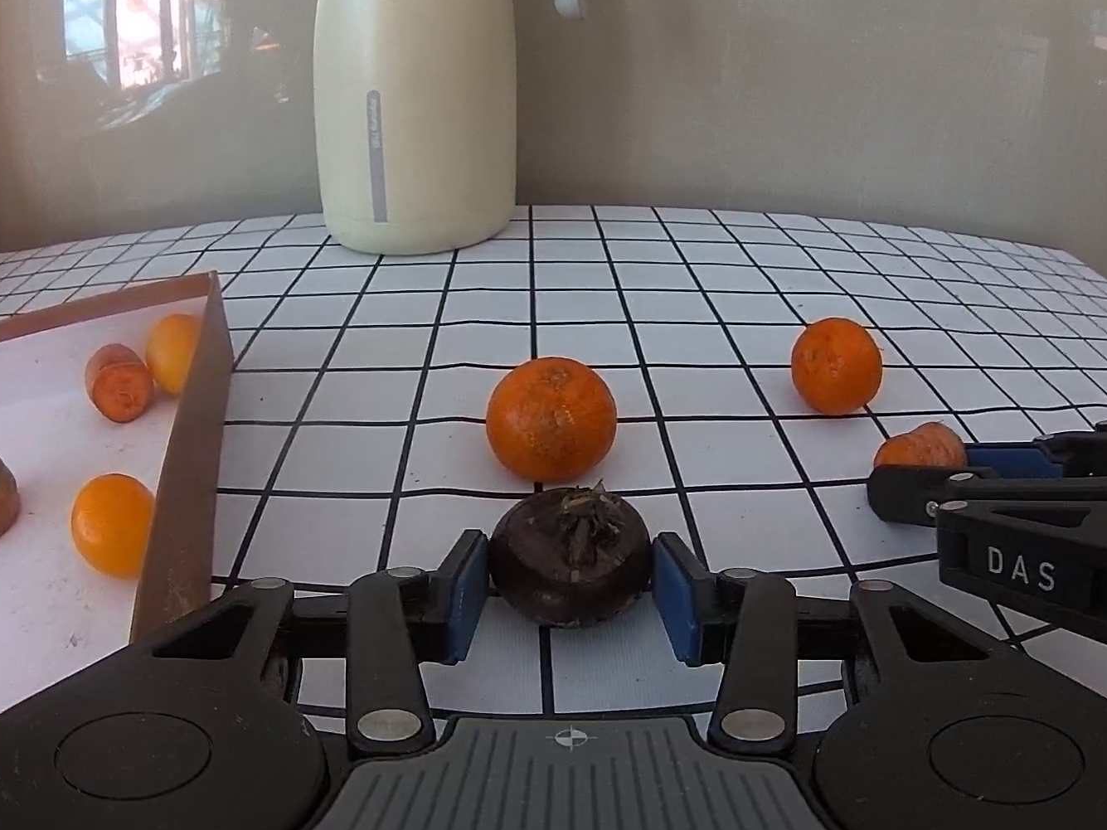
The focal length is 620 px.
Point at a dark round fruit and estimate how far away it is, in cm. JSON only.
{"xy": [570, 551], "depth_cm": 13.8}
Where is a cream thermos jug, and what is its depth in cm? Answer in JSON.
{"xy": [413, 28], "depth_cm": 29.8}
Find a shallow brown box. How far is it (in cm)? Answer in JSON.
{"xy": [54, 428], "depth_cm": 20.6}
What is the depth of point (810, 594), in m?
0.167
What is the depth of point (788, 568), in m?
0.176
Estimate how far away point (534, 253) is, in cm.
38.0
